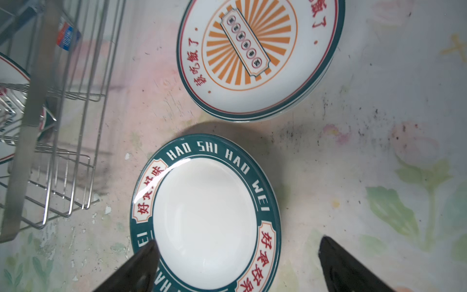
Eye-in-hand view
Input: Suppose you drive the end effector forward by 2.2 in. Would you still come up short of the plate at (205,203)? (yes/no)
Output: Yes
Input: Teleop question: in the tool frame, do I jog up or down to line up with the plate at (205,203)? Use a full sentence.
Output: In the end effector's frame, pointing straight at the plate at (205,203) requires the gripper to move down.
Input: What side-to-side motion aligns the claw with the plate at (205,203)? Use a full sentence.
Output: The lateral shift required before the jaws line up with the plate at (205,203) is 1.6 in left.
